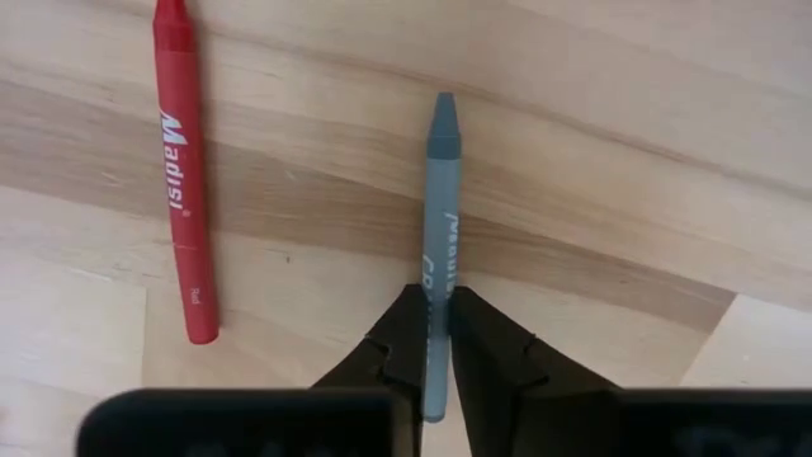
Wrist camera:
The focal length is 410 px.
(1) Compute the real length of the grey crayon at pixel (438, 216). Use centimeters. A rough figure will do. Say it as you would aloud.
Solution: Eight centimetres.
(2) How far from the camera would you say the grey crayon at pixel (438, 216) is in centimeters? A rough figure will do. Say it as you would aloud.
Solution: Nine centimetres.
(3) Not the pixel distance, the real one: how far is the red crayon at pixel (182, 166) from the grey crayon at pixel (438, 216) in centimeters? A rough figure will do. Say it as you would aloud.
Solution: Six centimetres.
